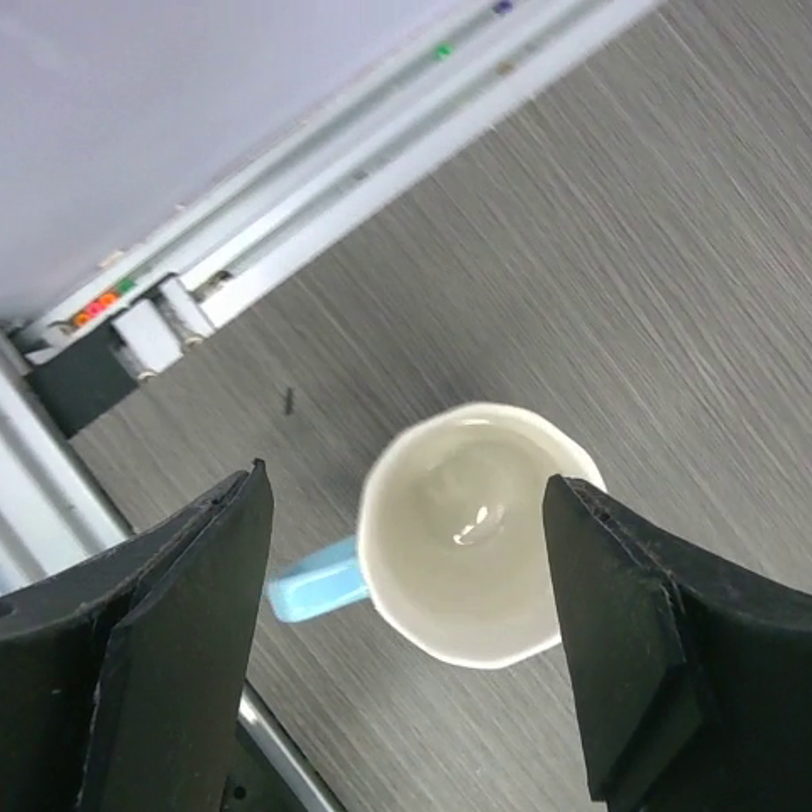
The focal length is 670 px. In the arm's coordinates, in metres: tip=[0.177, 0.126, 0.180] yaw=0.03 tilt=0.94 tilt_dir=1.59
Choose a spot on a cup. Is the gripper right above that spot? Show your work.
Cup: pixel (445, 554)
Spot straight below the gripper: (410, 469)
Error right in the picture ~ 0.017 m
Error up in the picture ~ -0.039 m
Picture right, in the arm's axes = (cos(yaw), sin(yaw)) = (cos(0.03), sin(0.03)) = (1.000, 0.030)
Picture up, in the arm's axes = (-sin(yaw), cos(yaw)) = (-0.030, 1.000)
Move = error right * picture right + error up * picture up = 0.017 * (1.000, 0.030) + (-0.039) * (-0.030, 1.000) = (0.018, -0.038) m
Target = tip + move = (0.177, 0.126) + (0.018, -0.038) = (0.195, 0.088) m
Length of the move = sqrt(0.018**2 + (-0.038)**2) = 0.042 m
Lined up (within 0.02 m)? 0.042 >= 0.02, so no
